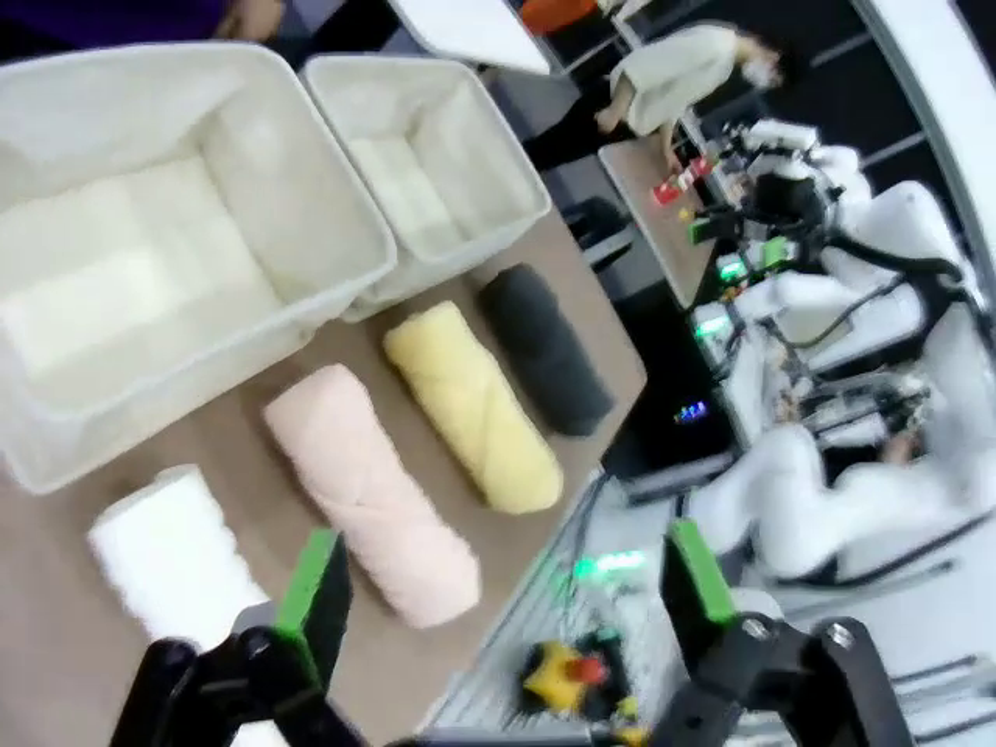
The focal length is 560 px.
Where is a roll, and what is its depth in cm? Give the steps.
Location: (455, 377)
Endpoints: (414, 317), (542, 508)
Apparent span = √((542 - 414)² + (508 - 317)²) = 230 px
Physical span ≈ 22.0 cm
Distance from the camera = focal length × physical span / apparent span = 560 × 22.0 / 230 = 53.6 cm
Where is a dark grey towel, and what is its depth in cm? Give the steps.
Location: (548, 358)
Endpoints: (501, 274), (590, 433)
Apparent span = √((590 - 501)² + (433 - 274)²) = 182 px
Physical span ≈ 21.9 cm
Distance from the camera = focal length × physical span / apparent span = 560 × 21.9 / 182 = 67.4 cm
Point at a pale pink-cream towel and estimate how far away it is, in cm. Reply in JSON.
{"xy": [322, 420], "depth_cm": 38.4}
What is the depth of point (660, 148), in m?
2.236
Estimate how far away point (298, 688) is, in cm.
8.0
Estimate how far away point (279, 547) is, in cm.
38.5
